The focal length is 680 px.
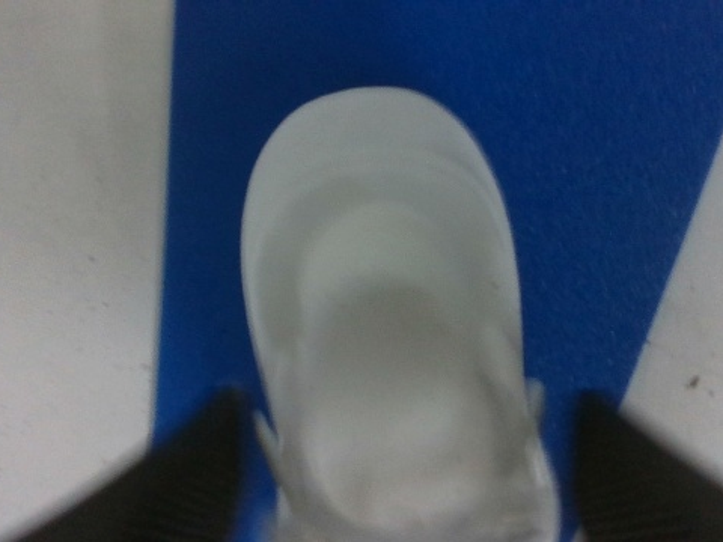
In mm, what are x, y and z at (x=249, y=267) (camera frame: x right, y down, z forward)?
(-22, -1, 132)

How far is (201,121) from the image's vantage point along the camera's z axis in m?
0.138

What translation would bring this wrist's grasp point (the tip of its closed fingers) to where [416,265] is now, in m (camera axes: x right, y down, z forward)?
(0.004, -0.034, 0.006)

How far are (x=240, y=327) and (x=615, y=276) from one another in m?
0.081

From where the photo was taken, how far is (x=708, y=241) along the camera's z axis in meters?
0.139

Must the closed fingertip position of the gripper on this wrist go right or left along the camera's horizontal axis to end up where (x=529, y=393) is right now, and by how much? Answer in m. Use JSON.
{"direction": "right", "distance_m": 0.031}

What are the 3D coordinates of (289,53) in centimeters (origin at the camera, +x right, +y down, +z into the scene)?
(-1.4, -4.2, 13.2)

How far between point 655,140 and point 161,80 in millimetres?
98

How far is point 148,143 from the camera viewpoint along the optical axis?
0.140 metres

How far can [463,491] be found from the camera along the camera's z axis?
0.113m

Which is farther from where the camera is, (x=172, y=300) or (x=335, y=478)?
(x=172, y=300)

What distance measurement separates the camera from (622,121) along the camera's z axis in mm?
132

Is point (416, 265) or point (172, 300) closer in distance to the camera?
point (416, 265)

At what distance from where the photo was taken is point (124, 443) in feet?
0.538

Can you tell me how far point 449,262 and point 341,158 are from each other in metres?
0.028

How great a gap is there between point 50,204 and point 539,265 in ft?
0.344

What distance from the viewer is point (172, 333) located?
0.153 meters

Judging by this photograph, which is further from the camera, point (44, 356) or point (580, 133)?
point (44, 356)

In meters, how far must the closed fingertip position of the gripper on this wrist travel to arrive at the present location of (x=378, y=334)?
0.022

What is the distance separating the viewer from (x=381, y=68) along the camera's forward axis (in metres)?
0.132

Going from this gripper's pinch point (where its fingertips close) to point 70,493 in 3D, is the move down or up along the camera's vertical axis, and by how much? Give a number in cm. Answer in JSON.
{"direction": "down", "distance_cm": 2.3}

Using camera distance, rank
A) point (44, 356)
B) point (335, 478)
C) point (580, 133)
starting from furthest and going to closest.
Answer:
point (44, 356) > point (580, 133) > point (335, 478)

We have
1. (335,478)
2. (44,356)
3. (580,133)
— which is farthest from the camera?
(44,356)

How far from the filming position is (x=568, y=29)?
5.02 inches

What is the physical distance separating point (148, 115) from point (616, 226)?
98 mm

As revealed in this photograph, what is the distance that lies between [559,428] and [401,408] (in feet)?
0.180

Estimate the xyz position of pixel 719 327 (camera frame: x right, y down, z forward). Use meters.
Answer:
(0.075, 0.012, 0.144)
